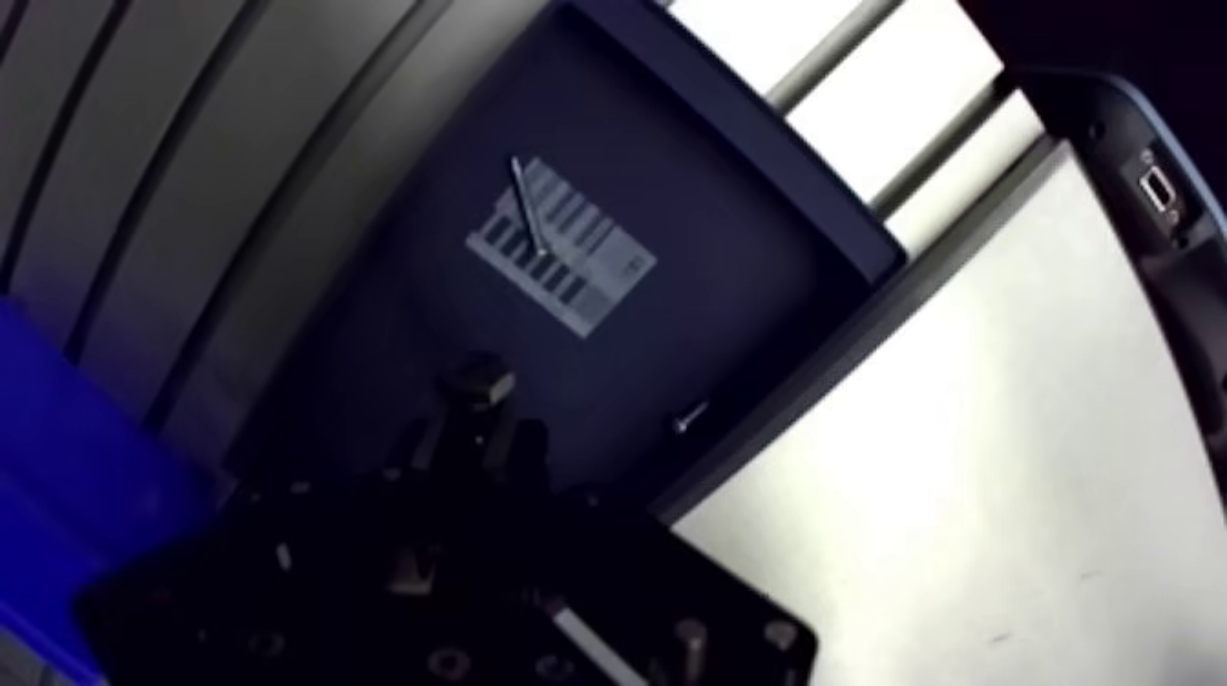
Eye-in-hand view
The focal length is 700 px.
<question>Before the grasp: does the label at <577, 280> fit within a 20 millimeters grip aperture?</question>
<answer>Nope.</answer>
<question>How much length does the label at <577, 280> have? (in mm)</question>
<answer>Approx. 50 millimeters.</answer>
